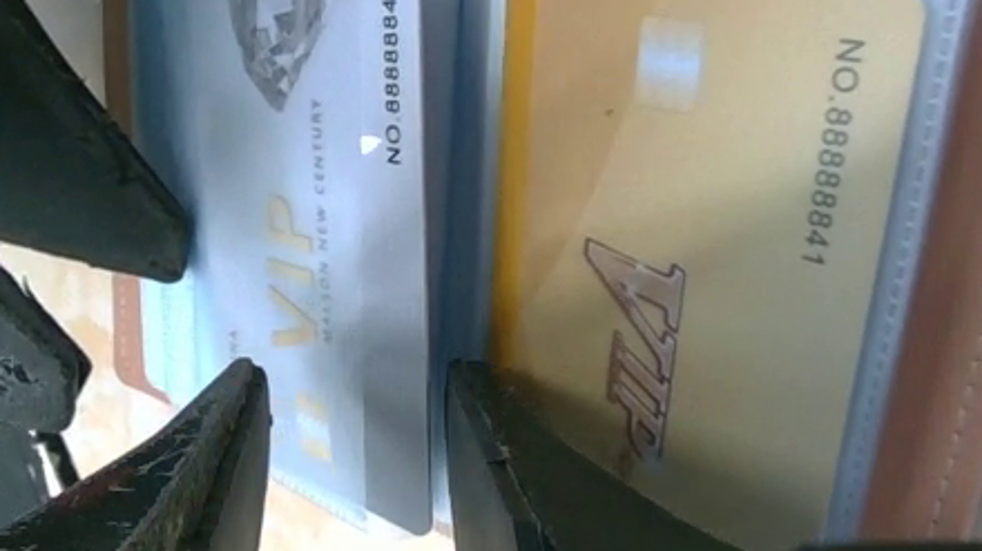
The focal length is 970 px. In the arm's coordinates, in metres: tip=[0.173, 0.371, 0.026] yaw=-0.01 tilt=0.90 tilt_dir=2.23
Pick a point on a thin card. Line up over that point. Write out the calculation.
Thin card: pixel (704, 88)
Going straight down, the gripper lands at: (377, 375)
Error right in the image ≈ 0.049 m
Error up in the image ≈ 0.046 m
Image right, in the arm's axes = (cos(yaw), sin(yaw)) = (cos(-0.01), sin(-0.01)) = (1.000, -0.010)
Image up, in the arm's axes = (-sin(yaw), cos(yaw)) = (0.010, 1.000)
Move = error right · image right + error up · image up = 0.049 · (1.000, -0.010) + 0.046 · (0.010, 1.000) = (0.049, 0.046) m
New position = tip + move = (0.173, 0.371) + (0.049, 0.046) = (0.222, 0.417) m
Length of the move = √(0.049² + 0.046²) = 0.067 m
Lined up before moving (within 0.02 m)? 0.067 ≥ 0.02, so no
